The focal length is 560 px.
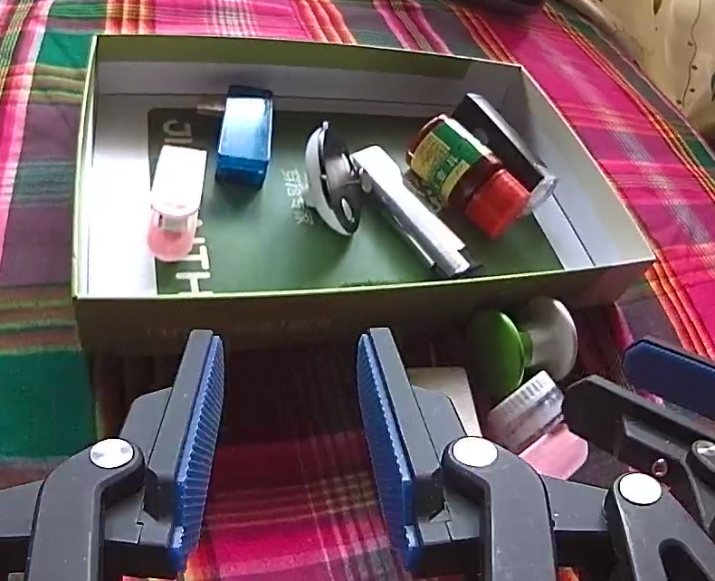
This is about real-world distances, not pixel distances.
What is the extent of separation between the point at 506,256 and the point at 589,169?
69 millimetres

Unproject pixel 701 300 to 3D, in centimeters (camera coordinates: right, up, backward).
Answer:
(20.6, -1.4, -28.8)

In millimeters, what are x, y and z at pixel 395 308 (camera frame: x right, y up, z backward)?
(13, -6, -188)

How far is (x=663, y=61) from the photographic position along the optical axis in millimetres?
576

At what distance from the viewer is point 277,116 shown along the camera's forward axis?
26.4cm

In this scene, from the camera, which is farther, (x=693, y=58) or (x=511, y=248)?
(x=693, y=58)

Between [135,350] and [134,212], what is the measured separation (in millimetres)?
65

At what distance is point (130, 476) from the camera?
0.245 ft

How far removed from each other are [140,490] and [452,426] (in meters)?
0.05

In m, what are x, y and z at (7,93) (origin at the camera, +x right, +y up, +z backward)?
(-0.168, 0.091, -0.217)

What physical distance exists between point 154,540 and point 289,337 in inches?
4.62

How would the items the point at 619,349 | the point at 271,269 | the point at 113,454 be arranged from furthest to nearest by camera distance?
1. the point at 619,349
2. the point at 271,269
3. the point at 113,454

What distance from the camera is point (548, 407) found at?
7.23 inches

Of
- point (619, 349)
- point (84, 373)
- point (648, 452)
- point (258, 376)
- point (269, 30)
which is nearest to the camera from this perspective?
point (648, 452)

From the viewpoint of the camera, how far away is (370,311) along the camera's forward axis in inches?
7.31

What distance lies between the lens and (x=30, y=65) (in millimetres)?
231

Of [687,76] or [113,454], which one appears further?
[687,76]

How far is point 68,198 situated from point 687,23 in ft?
2.27

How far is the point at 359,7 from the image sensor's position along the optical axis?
37.4cm

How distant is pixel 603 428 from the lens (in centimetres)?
15.2

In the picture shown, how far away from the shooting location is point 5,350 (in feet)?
0.52

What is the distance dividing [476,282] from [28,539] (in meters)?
0.16

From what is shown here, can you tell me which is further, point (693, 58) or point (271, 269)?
point (693, 58)
